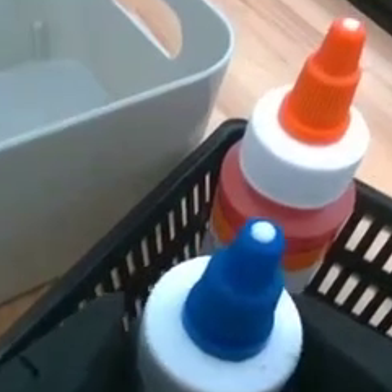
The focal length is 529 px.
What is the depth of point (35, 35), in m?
0.26
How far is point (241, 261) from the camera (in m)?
0.07
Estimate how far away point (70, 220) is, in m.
0.17
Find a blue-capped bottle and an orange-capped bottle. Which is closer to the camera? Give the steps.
Blue-capped bottle: pixel (220, 326), depth ≈ 7.5 cm
Orange-capped bottle: pixel (298, 171), depth ≈ 11.0 cm
Compare the depths: 7.5 < 11.0
Closer: blue-capped bottle
